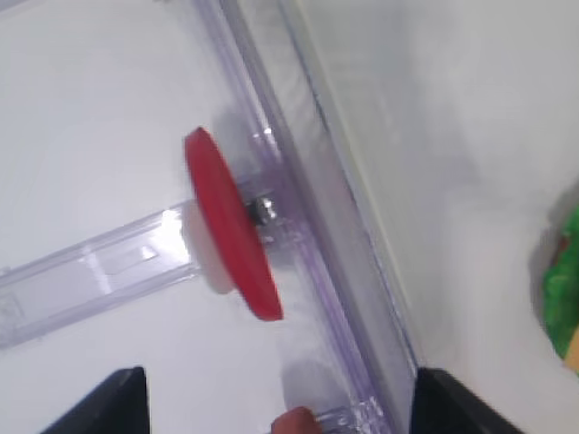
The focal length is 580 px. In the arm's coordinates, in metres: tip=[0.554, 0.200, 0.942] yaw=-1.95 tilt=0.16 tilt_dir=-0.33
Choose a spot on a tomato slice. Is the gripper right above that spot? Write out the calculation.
Tomato slice: pixel (234, 236)
Going straight down, the gripper lands at: (278, 279)
Error right in the picture ≈ -0.014 m
Error up in the picture ≈ 0.019 m
Picture right, in the arm's axes = (cos(yaw), sin(yaw)) = (cos(-1.95), sin(-1.95)) = (-0.370, -0.929)
Picture up, in the arm's axes = (-sin(yaw), cos(yaw)) = (0.929, -0.370)
Move = error right · picture right + error up · picture up = -0.014 · (-0.370, -0.929) + 0.019 · (0.929, -0.370) = (0.023, 0.006) m
Target = tip + move = (0.554, 0.200) + (0.023, 0.006) = (0.577, 0.206) m
Distance to move = √(0.023² + 0.006²) = 0.024 m
Lined up (within 0.02 m)? 0.024 ≥ 0.02, so no
